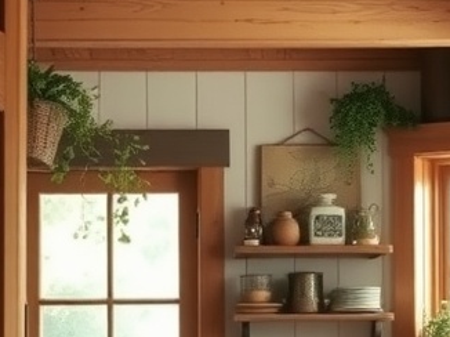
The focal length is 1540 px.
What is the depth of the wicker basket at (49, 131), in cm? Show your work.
Edges: (49, 102), (40, 168)
Real size ≈ 19.5 cm
Size in the image = √((49 - 40)² + (168 - 102)²) = 67 px
Depth = focal length · real size / size in the image = 1540 · 19.5 / 67 = 448.2 cm
